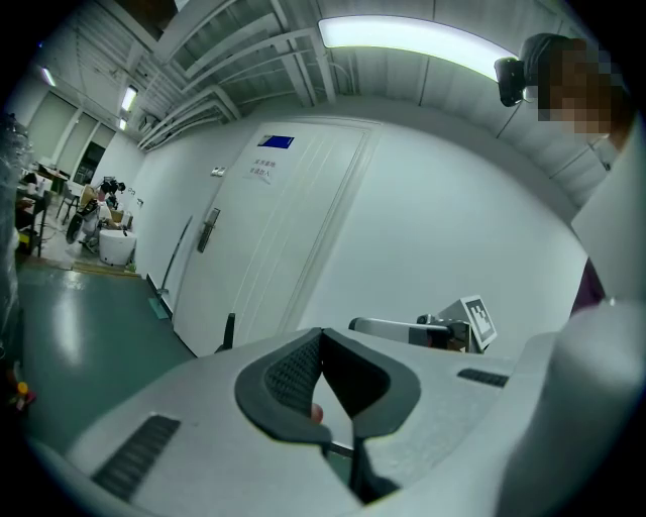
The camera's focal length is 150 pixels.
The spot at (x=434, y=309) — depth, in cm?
about 63.1 centimeters
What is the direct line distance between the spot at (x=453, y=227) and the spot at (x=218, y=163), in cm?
about 195.5 centimeters
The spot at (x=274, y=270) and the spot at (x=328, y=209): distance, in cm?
about 45.8 centimeters
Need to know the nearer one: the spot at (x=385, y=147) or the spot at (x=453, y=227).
the spot at (x=453, y=227)
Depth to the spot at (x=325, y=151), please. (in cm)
about 89.5 centimeters
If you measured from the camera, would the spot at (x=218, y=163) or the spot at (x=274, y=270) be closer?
the spot at (x=274, y=270)
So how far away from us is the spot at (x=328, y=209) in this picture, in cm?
about 83.1 centimeters
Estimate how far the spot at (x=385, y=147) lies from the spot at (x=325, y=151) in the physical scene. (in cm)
about 39.2 centimeters
